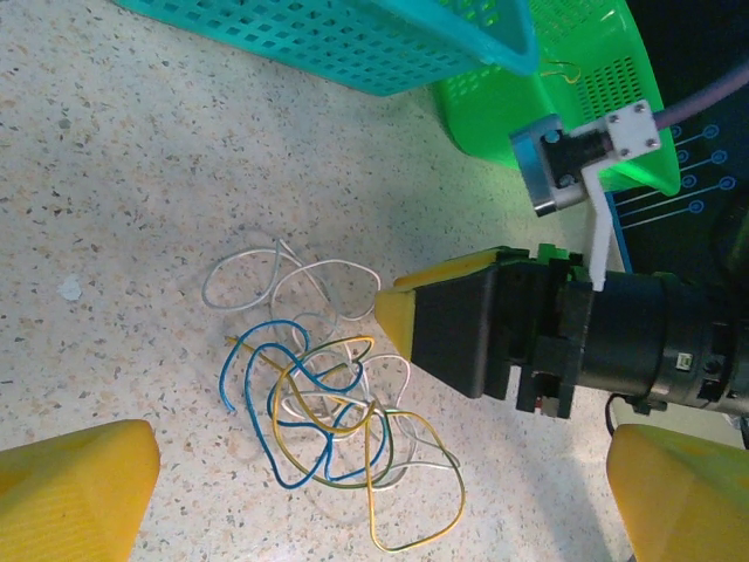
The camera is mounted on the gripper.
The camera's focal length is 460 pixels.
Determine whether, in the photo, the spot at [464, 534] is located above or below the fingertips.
In the photo, the spot at [464, 534] is below the fingertips.
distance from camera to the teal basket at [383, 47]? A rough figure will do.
It's roughly 10 in from the lens.
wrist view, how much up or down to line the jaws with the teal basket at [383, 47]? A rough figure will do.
Looks like 3 in up.
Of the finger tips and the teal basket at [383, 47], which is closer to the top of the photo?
The teal basket at [383, 47] is closer to the top edge than the finger tips.
